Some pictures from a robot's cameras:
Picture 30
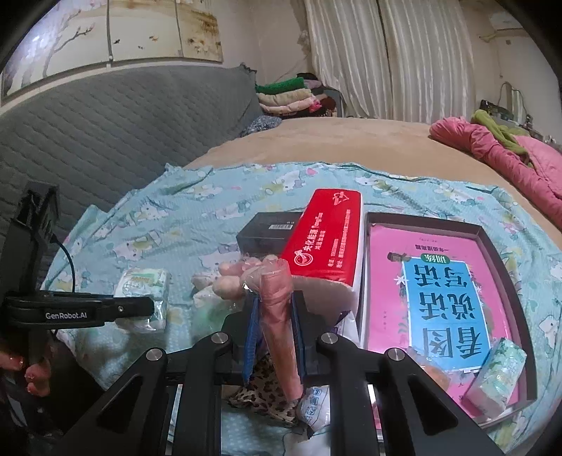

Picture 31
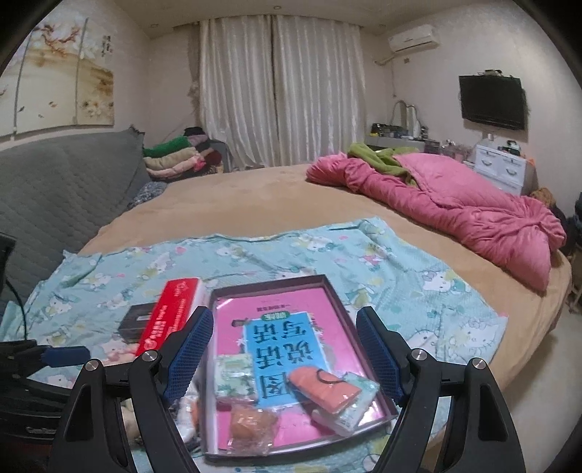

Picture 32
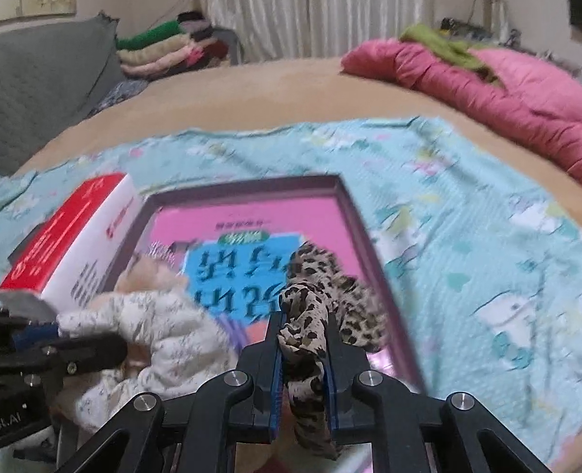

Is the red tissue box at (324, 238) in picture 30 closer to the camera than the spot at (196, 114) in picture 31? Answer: Yes
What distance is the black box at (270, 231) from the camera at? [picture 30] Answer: 27.1 cm
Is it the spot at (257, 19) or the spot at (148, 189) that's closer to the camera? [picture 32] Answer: The spot at (148, 189)
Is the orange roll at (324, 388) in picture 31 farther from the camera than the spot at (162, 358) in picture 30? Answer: Yes
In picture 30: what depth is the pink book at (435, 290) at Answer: 21.2 cm
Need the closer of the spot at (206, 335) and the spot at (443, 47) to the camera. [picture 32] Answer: The spot at (206, 335)
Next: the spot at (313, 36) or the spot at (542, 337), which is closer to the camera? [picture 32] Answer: The spot at (542, 337)
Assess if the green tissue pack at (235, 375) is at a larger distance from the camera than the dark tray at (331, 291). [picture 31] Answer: No
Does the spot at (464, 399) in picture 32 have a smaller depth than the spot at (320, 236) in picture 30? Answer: Yes
